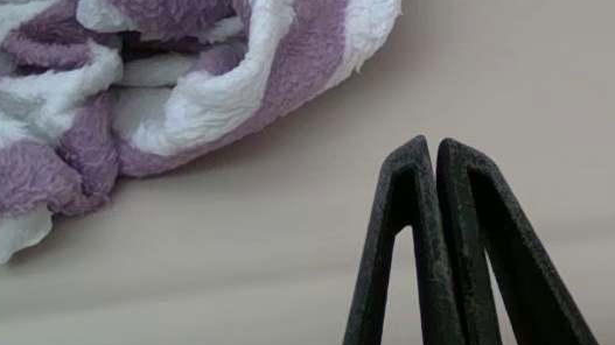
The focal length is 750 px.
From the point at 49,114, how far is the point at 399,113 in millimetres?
103

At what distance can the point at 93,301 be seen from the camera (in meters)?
0.20

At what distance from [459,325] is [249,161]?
152mm

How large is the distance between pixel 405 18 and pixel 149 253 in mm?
125

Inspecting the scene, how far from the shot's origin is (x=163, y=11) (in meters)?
0.23

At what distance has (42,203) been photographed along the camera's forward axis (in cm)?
20.8

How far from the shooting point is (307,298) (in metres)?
0.19

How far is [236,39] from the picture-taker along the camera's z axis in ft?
0.76

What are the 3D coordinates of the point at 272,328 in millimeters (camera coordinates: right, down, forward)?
(-8, 39, 191)

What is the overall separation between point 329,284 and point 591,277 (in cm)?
6.7

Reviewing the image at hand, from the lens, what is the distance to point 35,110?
220mm

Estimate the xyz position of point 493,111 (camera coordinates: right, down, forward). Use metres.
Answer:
(0.059, -0.019, 0.234)

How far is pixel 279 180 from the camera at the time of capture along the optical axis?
0.738ft

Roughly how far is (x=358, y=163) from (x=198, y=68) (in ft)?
0.18

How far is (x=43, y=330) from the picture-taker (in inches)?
7.82

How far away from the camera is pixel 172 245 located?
0.703 ft

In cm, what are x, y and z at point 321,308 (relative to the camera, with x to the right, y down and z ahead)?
(0.4, 3.5, 19.1)
